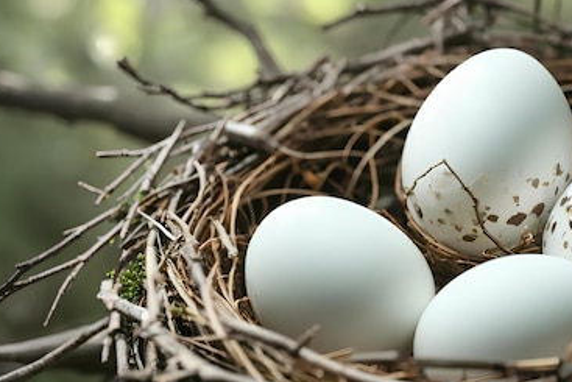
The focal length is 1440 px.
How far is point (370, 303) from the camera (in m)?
0.357
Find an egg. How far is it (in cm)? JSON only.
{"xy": [488, 153], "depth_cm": 38.7}
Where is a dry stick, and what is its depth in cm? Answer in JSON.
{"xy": [233, 378], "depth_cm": 31.1}
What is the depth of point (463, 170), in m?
0.389
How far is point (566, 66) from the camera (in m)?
0.452
